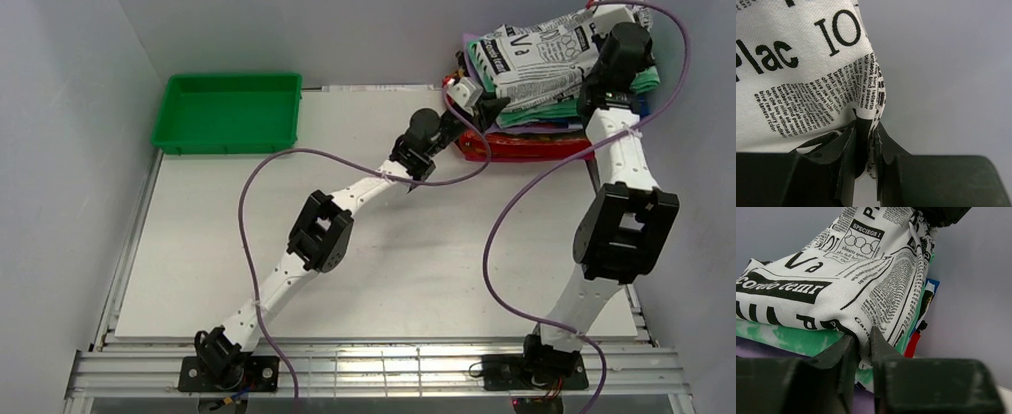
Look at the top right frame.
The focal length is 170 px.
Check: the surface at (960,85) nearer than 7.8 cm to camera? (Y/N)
N
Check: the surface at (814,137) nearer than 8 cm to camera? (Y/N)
N
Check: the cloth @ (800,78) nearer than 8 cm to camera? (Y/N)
N
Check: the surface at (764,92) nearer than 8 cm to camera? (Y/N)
N
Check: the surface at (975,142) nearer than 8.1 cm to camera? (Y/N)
N
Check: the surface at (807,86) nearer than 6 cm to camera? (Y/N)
N
